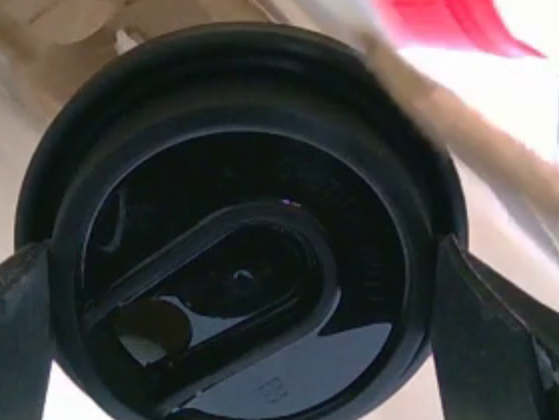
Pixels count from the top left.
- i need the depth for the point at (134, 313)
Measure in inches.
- roughly 5.8 in
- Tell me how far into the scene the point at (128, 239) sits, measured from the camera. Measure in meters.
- roughly 0.141 m
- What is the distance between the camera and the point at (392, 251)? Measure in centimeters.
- roughly 14.4 cm
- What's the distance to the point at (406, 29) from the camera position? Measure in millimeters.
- roughly 322 mm
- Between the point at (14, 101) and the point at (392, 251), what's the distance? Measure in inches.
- roughly 9.2 in
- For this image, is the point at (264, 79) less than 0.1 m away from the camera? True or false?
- false
